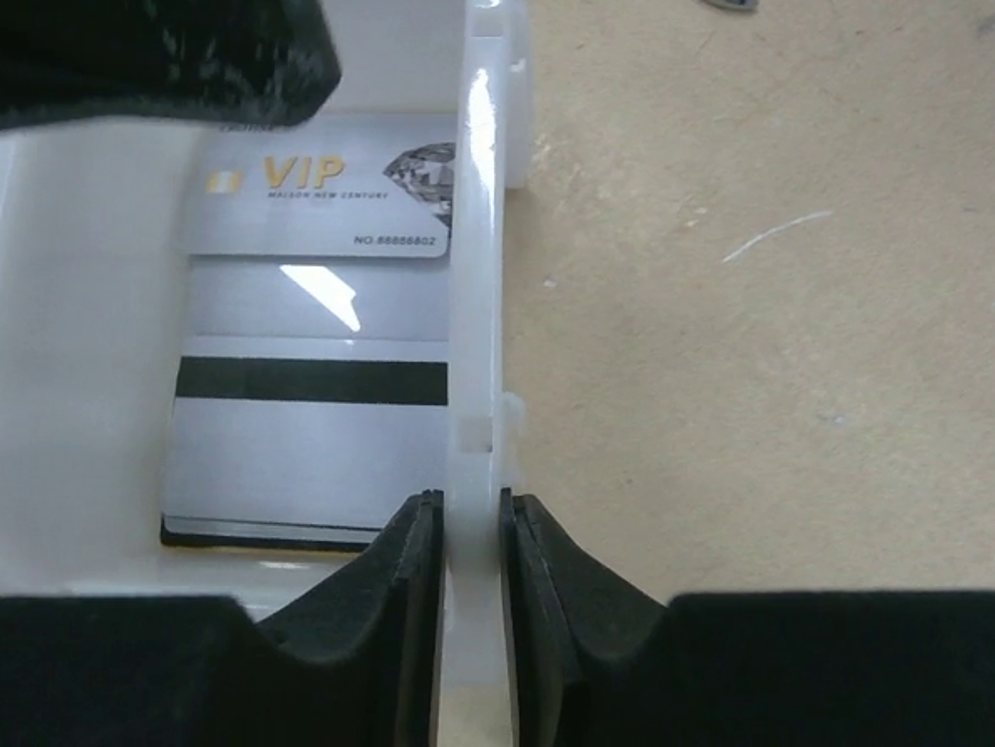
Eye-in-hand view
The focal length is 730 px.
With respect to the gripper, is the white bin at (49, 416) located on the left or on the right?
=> left
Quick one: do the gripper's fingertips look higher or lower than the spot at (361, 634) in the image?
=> higher
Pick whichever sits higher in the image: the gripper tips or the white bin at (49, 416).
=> the white bin at (49, 416)
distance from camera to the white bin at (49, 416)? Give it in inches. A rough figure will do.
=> ~7in
